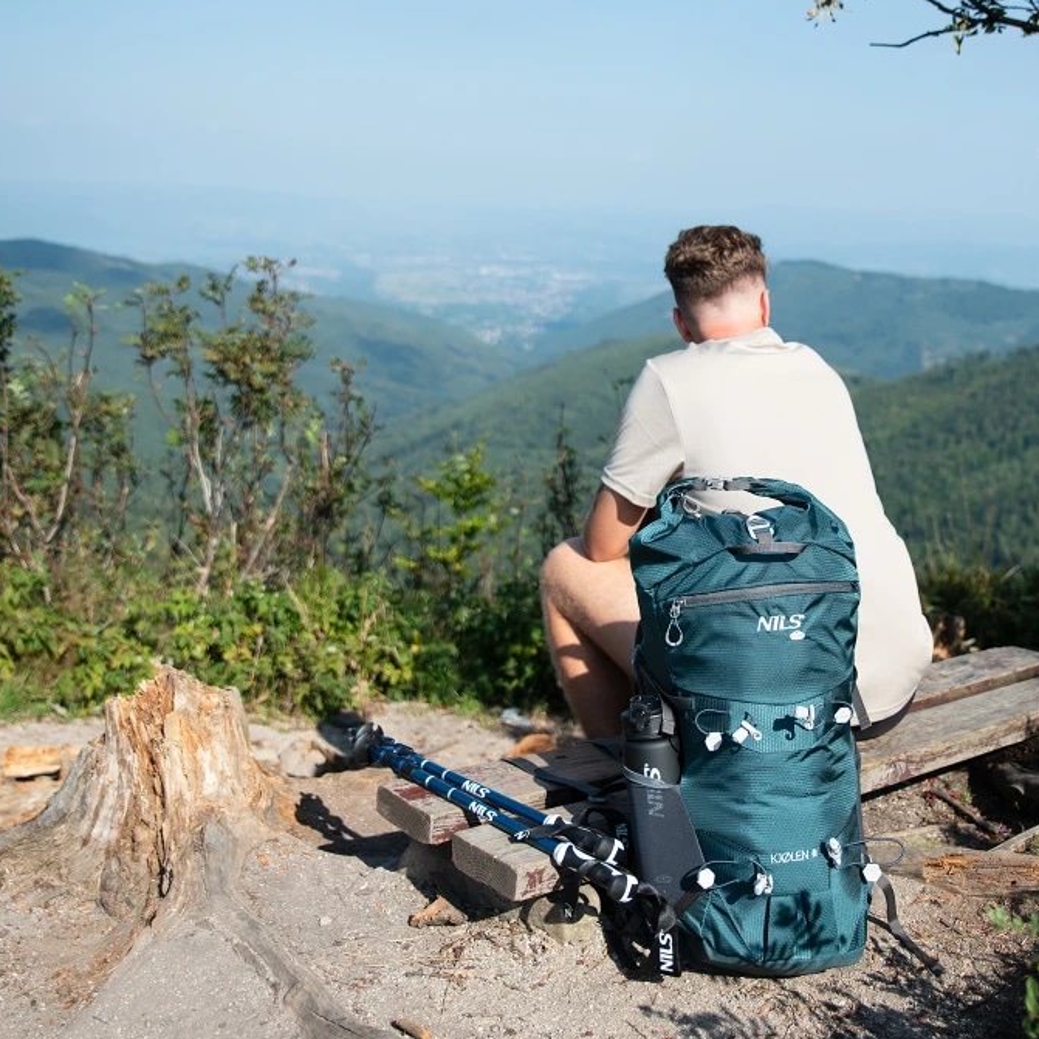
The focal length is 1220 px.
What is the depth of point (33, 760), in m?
4.668
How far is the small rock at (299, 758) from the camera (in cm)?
510.9
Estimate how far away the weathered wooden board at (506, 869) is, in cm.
308.4
